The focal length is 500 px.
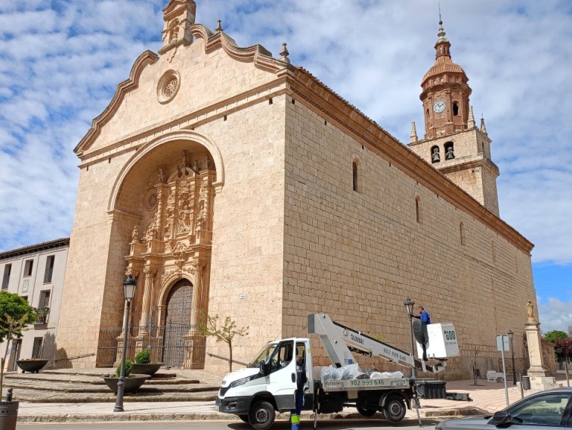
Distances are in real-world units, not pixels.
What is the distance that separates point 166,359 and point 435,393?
9189 millimetres

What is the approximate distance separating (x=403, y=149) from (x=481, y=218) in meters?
10.2

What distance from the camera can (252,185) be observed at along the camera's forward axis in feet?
47.5

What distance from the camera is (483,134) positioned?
3273 centimetres

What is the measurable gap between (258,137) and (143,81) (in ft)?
24.0

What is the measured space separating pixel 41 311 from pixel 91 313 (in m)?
7.74

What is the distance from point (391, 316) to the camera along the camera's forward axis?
16997mm

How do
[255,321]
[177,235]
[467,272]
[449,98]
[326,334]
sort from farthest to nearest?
[449,98]
[467,272]
[177,235]
[255,321]
[326,334]

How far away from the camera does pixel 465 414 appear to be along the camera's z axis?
10.9 meters

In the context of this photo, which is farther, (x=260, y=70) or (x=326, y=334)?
(x=260, y=70)

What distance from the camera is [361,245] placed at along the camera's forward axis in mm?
16320

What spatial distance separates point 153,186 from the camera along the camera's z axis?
19.6 metres

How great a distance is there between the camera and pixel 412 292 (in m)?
18.7

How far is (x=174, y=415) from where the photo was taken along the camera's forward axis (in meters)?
9.47

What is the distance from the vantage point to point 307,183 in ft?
47.9

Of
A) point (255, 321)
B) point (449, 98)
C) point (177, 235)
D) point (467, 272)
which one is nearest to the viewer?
point (255, 321)

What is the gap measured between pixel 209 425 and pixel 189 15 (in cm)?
1542

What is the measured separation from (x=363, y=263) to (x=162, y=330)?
7.24 metres

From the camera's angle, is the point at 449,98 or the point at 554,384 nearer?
the point at 554,384

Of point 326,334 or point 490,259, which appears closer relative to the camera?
point 326,334

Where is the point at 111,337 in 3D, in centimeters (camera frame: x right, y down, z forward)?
(-617, 432, 1771)

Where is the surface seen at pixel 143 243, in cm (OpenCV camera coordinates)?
(-531, 106, 1873)

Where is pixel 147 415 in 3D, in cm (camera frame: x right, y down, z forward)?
(-262, 380, 948)
